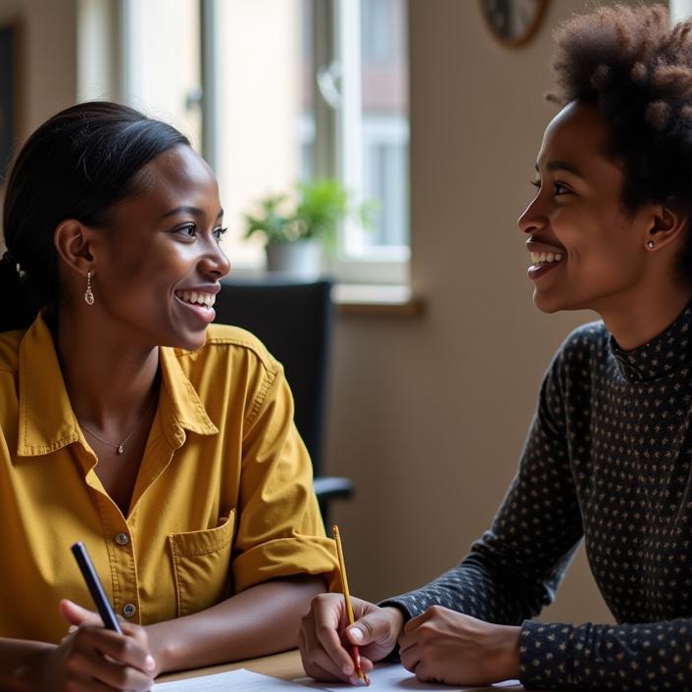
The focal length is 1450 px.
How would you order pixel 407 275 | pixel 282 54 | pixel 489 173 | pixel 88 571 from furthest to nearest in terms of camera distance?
pixel 282 54, pixel 407 275, pixel 489 173, pixel 88 571

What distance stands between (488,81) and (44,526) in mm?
1958

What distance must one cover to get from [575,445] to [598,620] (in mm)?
1393

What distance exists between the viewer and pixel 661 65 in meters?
1.63

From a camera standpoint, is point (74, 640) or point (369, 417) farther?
point (369, 417)

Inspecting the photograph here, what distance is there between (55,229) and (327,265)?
7.87ft

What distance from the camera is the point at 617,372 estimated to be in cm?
172

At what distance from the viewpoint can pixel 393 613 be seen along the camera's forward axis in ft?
5.13

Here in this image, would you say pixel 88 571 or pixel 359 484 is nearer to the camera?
pixel 88 571

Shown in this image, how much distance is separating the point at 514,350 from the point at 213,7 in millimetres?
1922

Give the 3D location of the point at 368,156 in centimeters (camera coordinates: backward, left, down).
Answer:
(-424, -6, -56)

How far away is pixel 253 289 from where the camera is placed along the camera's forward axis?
10.5ft

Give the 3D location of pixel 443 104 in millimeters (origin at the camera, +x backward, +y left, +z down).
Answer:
(-3429, -232, -574)

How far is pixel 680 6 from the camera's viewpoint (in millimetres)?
2829

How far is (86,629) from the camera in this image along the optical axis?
1335mm

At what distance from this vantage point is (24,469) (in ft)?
5.37

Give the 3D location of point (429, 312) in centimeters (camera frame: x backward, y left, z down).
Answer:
(-351, -20, -8)

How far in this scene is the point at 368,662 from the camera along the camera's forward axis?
4.84ft

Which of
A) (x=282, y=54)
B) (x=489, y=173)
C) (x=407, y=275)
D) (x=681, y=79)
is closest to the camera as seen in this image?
(x=681, y=79)

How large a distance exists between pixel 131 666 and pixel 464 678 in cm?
33

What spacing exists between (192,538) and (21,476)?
216mm

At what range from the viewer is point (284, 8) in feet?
15.4

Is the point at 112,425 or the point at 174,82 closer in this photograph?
the point at 112,425
